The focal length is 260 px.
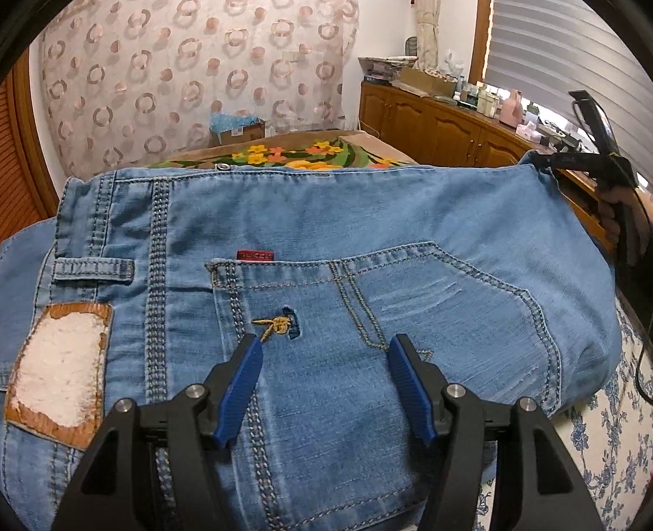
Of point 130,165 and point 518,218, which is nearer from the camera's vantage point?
point 518,218

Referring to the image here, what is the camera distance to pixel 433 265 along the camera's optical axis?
15.4 centimetres

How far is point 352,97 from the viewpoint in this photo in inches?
70.90

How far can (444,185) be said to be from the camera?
0.21 metres

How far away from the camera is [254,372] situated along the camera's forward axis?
94mm

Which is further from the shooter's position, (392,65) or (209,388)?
(392,65)

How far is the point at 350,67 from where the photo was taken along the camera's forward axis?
1.61 metres

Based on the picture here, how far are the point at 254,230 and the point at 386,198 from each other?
0.335 ft

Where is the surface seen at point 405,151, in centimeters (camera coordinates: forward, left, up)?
(165.1, -55.2, 79.7)

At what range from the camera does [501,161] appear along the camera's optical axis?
1.02m

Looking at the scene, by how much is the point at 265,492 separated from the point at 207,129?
1918 millimetres

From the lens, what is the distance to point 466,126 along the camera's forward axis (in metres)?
1.12

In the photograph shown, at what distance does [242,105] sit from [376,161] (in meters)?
1.13

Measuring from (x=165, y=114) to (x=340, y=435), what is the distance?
1901 mm

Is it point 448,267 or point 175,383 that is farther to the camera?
point 448,267

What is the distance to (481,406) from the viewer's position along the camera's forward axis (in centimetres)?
6.1

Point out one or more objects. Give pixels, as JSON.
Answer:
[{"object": "blinds", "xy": [576, 44]}]

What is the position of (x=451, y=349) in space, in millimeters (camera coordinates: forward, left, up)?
(111, -60, -40)
